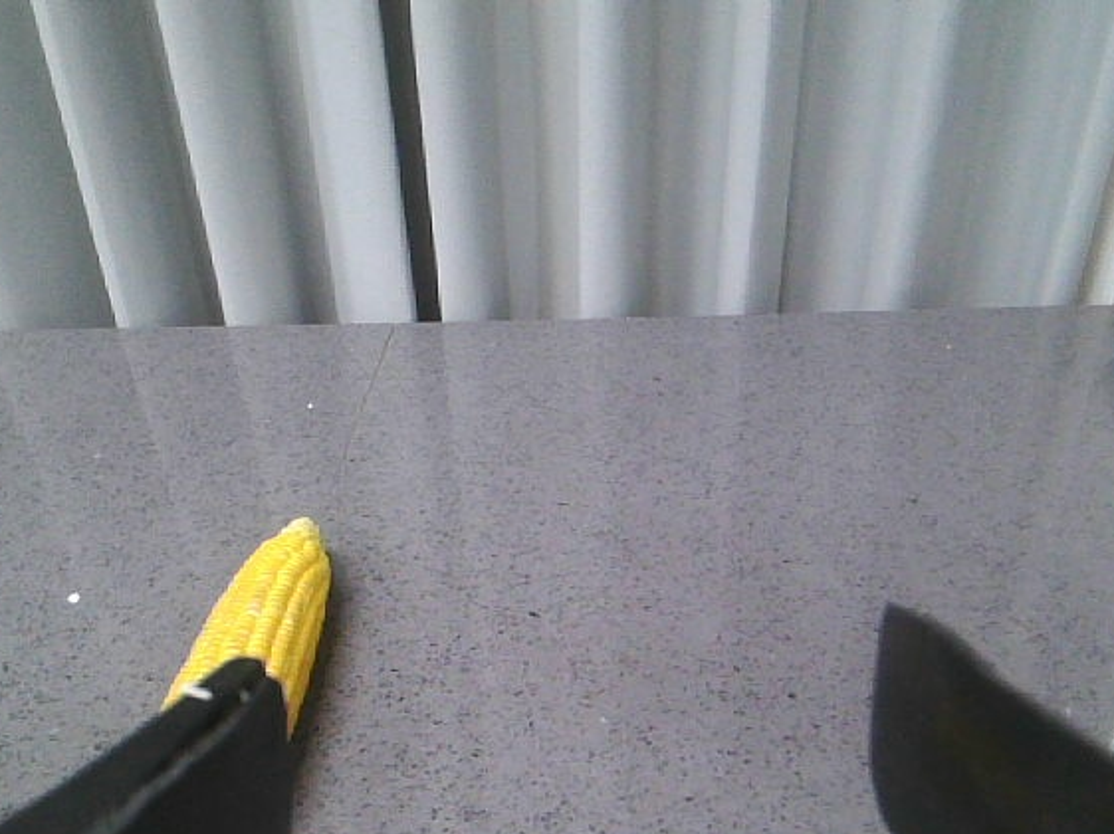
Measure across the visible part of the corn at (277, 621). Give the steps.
Physical size ≈ 4.4 cm
Opposite edges: (215, 607), (320, 631)
Size in the image = √((320 - 215)² + (631 - 607)²) = 108 px
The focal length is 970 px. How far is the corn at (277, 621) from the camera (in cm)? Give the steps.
Distance from the camera = focal length · physical size / size in the image = 970 · 4.4 / 108 = 39.5 cm
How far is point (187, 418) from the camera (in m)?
0.648
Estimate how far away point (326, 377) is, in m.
0.700
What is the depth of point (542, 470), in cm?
58.7
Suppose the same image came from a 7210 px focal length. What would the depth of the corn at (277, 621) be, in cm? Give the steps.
Distance from the camera = focal length · physical size / size in the image = 7210 · 4.4 / 108 = 293.7 cm
